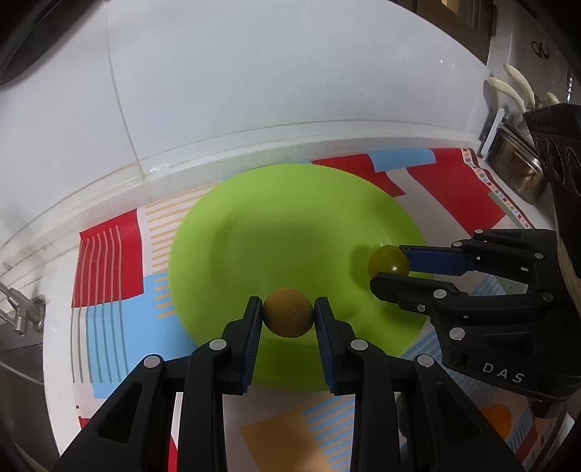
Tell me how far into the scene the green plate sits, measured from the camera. 19.8 centimeters.
